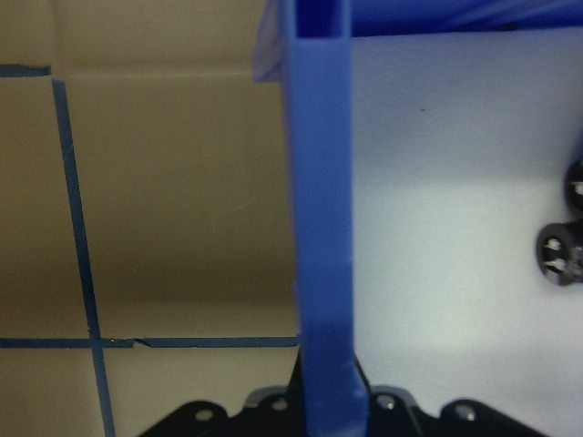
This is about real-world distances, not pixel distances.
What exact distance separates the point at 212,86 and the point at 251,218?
111mm

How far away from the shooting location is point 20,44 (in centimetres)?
32.8

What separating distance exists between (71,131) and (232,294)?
0.191m

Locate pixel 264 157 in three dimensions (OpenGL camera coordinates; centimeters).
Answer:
(-2.5, 4.9, -34.7)

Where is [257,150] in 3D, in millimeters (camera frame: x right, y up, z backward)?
(-31, 55, -346)

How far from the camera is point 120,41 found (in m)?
0.327

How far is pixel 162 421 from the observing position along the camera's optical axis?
0.360 ft

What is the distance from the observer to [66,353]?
1.277 feet

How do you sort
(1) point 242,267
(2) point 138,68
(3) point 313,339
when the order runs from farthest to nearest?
1. (1) point 242,267
2. (2) point 138,68
3. (3) point 313,339

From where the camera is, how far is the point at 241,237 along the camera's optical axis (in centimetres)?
36.2

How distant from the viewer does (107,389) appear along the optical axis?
1.303 ft

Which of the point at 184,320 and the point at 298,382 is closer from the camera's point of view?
the point at 298,382

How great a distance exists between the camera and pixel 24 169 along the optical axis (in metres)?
0.351

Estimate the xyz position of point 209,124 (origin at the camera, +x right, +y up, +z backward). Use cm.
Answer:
(-6.9, 7.6, -34.1)

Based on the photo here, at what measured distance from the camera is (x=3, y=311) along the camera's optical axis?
0.380 meters

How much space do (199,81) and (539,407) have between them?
0.369 meters

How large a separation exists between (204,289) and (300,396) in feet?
0.874

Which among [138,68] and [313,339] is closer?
[313,339]

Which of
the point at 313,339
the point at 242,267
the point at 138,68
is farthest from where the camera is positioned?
the point at 242,267

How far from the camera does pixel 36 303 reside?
1.241 ft

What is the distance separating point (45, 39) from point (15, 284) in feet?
0.693

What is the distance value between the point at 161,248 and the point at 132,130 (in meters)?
0.102

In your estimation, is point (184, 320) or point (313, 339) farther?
point (184, 320)
